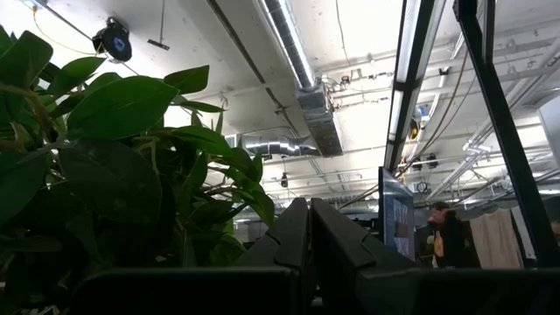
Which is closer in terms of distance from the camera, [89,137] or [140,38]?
[89,137]

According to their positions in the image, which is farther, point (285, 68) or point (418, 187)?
point (418, 187)

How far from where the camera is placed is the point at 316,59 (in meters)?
2.80

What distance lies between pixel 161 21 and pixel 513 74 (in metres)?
3.35

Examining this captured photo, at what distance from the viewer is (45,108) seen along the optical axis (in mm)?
130

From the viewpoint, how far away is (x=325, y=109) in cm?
288.7

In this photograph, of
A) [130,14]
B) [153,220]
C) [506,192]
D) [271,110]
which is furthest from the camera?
[506,192]

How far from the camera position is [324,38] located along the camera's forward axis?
2.58 metres

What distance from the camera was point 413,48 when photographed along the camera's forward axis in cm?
170.4

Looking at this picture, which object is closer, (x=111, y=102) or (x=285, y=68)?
(x=111, y=102)

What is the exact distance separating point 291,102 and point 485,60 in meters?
2.80

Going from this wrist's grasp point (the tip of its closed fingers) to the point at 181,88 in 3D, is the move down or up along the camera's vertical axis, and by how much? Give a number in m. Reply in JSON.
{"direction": "up", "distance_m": 0.054}

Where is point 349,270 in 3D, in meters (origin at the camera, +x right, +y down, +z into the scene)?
(0.015, 0.024, 0.062)

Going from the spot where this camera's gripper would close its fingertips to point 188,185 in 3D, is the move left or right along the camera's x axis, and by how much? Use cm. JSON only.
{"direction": "left", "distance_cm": 5.9}

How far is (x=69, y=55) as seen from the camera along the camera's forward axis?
2586 mm

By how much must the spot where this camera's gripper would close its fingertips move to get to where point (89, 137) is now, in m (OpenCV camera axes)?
(-0.086, -0.028, 0.002)

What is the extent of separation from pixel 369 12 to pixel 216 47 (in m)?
1.40

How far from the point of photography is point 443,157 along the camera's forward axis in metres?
4.51

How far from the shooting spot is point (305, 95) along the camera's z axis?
2.76 meters

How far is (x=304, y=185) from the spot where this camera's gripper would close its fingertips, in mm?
5157

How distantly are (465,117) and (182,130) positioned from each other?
4190 mm

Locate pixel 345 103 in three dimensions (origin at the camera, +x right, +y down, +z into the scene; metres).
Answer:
(0.690, -0.626, 3.125)

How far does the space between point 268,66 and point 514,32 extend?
2222 millimetres

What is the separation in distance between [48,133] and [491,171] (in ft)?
19.31

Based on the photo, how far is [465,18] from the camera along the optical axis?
0.79 meters

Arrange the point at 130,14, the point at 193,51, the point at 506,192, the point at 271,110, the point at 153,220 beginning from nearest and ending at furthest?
the point at 153,220 → the point at 130,14 → the point at 193,51 → the point at 271,110 → the point at 506,192

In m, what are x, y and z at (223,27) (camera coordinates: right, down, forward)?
(-0.519, -1.169, 2.481)
